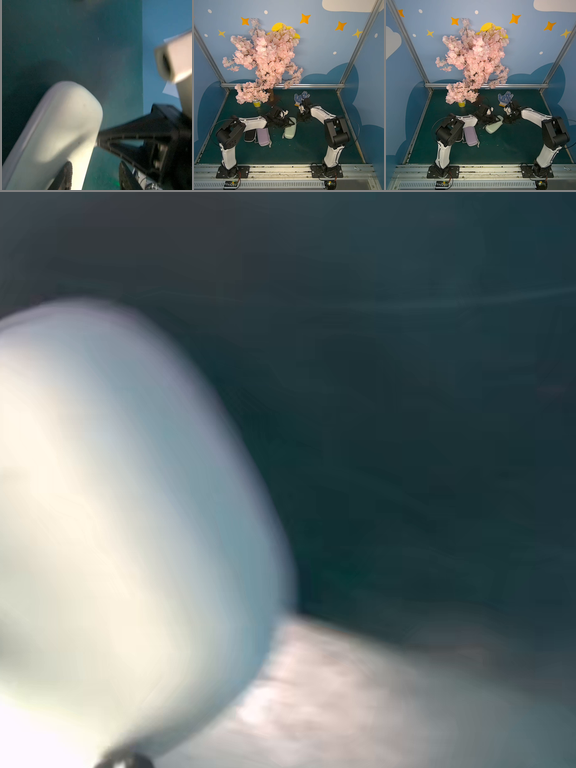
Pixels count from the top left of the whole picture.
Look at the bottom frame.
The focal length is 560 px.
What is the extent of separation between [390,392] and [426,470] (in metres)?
0.014

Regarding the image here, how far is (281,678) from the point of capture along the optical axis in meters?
0.125

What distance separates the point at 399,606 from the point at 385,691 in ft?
0.057

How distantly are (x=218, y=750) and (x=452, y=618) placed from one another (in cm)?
5.8

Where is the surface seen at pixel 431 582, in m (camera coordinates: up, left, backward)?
(-0.018, -0.024, -0.116)

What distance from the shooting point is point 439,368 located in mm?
108

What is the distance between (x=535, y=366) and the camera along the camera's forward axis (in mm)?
106

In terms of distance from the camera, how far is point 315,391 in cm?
11.1

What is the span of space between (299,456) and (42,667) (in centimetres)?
6.5

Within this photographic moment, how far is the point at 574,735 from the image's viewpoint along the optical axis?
0.119 metres

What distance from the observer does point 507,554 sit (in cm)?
11.3

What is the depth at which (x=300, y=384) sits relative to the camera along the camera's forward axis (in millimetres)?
111

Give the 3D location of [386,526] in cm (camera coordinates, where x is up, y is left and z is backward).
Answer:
(-0.8, -1.6, -11.5)

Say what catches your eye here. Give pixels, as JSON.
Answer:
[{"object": "sleeve", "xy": [53, 523]}]

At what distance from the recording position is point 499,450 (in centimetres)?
11.0
